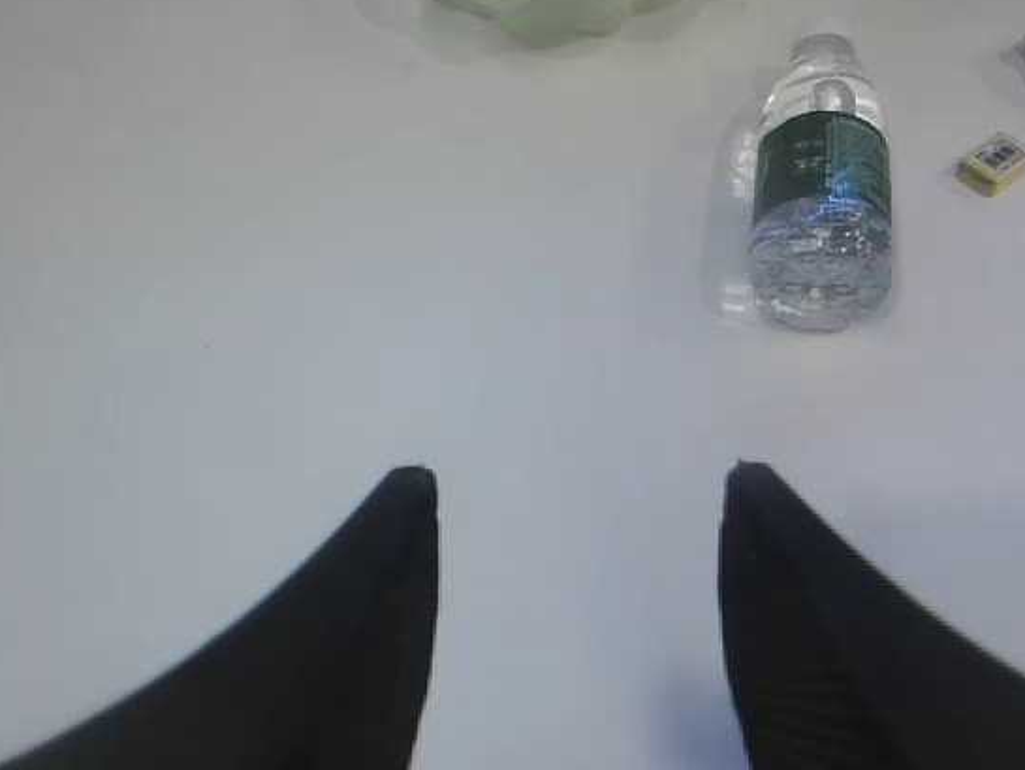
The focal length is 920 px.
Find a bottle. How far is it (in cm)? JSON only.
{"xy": [820, 194], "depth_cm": 38.6}
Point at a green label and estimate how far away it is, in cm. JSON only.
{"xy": [834, 153], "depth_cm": 39.9}
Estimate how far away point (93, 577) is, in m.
0.36
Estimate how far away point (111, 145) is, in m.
0.52
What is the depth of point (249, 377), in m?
0.41
